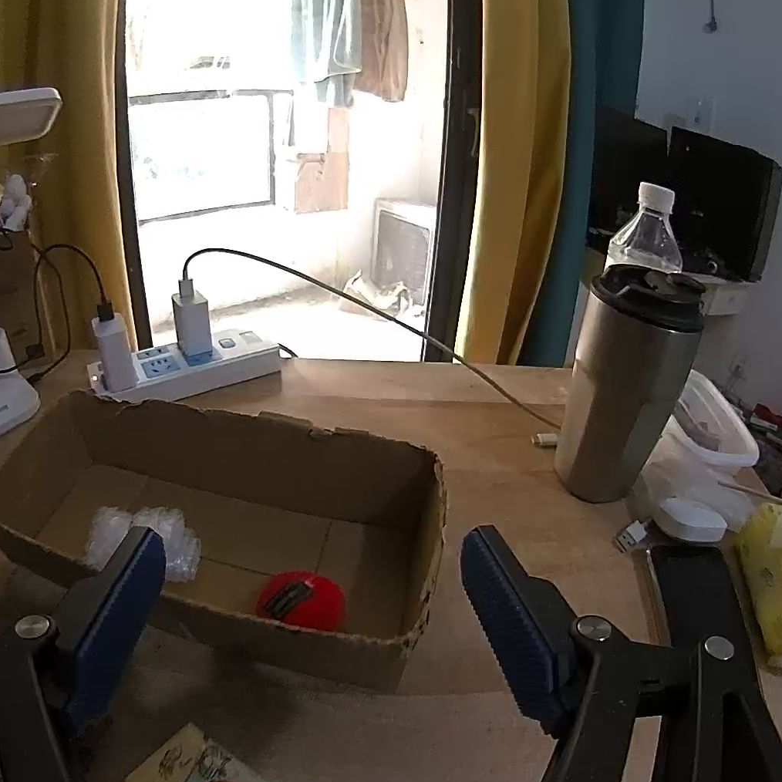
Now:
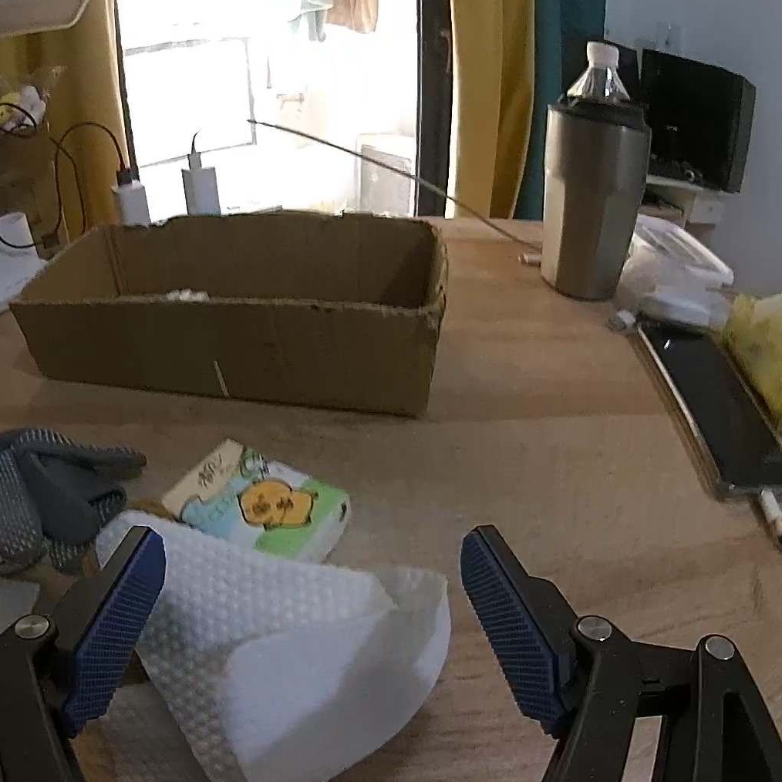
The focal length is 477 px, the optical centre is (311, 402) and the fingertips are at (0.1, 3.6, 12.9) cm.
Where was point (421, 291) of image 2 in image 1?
[414, 523]
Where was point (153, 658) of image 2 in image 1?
out of view
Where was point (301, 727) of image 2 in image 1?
out of view
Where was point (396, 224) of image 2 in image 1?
[393, 450]
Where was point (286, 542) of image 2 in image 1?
out of view
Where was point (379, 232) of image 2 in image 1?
[372, 456]
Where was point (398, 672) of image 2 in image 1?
out of view
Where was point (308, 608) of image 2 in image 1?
out of view
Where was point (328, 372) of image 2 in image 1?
[295, 658]
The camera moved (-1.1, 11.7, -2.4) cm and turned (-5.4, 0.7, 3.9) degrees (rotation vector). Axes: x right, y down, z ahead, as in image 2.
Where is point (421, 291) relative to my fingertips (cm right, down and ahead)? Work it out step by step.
Same point in image 1: (414, 523)
Lens distortion: small
With the camera's turn undone = (414, 523) rotated by (5.4, -0.7, -3.9) degrees = (412, 469)
Disparity in y = 469 − 291 = 178 px
Pixels from centre = 469 − 402 = 67 px
Depth = (focal length × move down − pixels from centre × move ahead) / disparity = (477 × 11.7 − 67 × (-2.4)) / 178 = (5580.9 − (-160.8)) / 178 = 5741.7 / 178 = 32.3 cm
Right of the camera ≈ 7.7 cm
Down from the camera ≈ -7.8 cm
From the fingertips = (right, down, depth) − fingertips = (7.7, -7.8, 32.3) − (0.1, 3.6, 12.9) = (7.6, -11.4, 19.4) cm
If I closed now, would that point be between the fingertips? no
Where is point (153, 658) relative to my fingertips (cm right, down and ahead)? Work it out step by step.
Same point in image 1: out of view, so can't triangulate
Depth ≈ 13.0 cm
Right of the camera ≈ -5.0 cm
Down from the camera ≈ 8.2 cm
From the fingertips = (right, down, depth) − fingertips = (-5.0, 8.2, 13.0) − (0.1, 3.6, 12.9) = (-5.1, 4.6, 0.1) cm
If I closed now, would that point be between the fingertips? no
